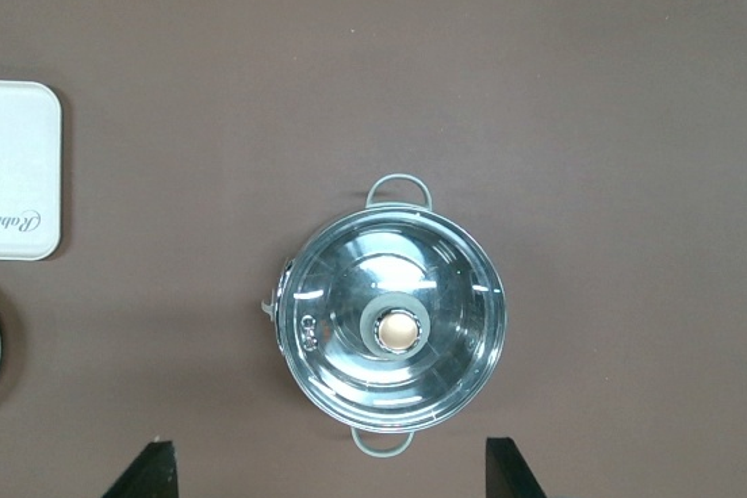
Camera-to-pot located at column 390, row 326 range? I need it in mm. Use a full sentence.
Measured from the camera, the pot is 503 millimetres away.
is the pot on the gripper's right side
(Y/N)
Y
